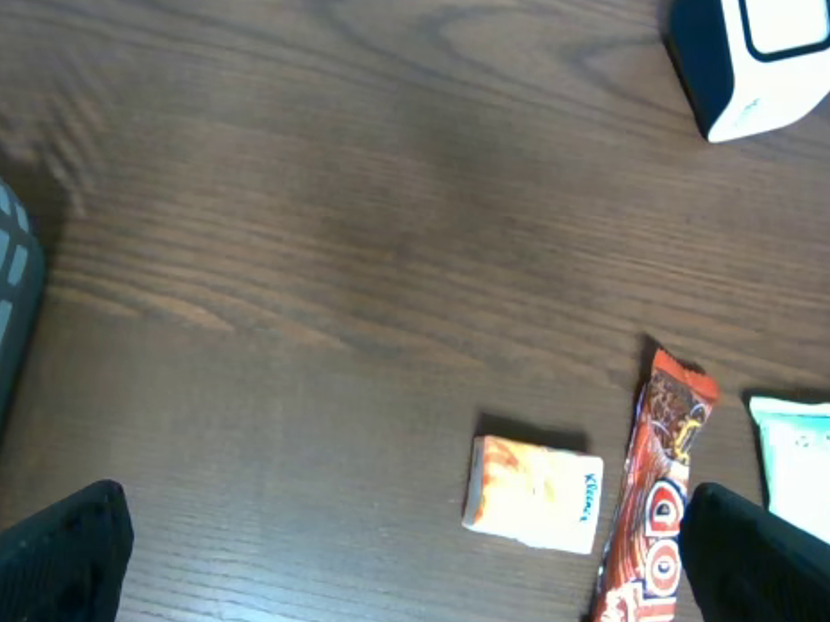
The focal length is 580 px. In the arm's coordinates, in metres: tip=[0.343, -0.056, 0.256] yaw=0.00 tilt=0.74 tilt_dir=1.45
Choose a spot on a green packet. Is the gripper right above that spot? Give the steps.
Green packet: pixel (829, 440)
Spot straight below the gripper: (349, 485)
Error right in the image ~ 0.293 m
Error up in the image ~ 0.029 m
Image right, in the arm's axes = (cos(yaw), sin(yaw)) = (cos(0.00), sin(0.00)) = (1.000, 0.000)
Image up, in the arm's axes = (-sin(yaw), cos(yaw)) = (0.000, 1.000)
Move = error right * image right + error up * image up = 0.293 * (1.000, 0.000) + 0.029 * (0.000, 1.000) = (0.293, 0.029) m
New position = tip + move = (0.343, -0.056) + (0.293, 0.029) = (0.636, -0.027) m
Length of the move = sqrt(0.293**2 + 0.029**2) = 0.294 m
Lined up (within 0.02 m)? 0.294 >= 0.02, so no
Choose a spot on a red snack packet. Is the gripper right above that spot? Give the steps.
Red snack packet: pixel (637, 585)
Spot straight below the gripper: (349, 485)
Error right in the image ~ 0.165 m
Error up in the image ~ -0.053 m
Image right, in the arm's axes = (cos(yaw), sin(yaw)) = (cos(0.00), sin(0.00)) = (1.000, 0.000)
Image up, in the arm's axes = (-sin(yaw), cos(yaw)) = (0.000, 1.000)
Move = error right * image right + error up * image up = 0.165 * (1.000, 0.000) + (-0.053) * (0.000, 1.000) = (0.165, -0.053) m
New position = tip + move = (0.343, -0.056) + (0.165, -0.053) = (0.508, -0.109) m
Length of the move = sqrt(0.165**2 + (-0.053)**2) = 0.173 m
Lined up (within 0.02 m)? 0.173 >= 0.02, so no
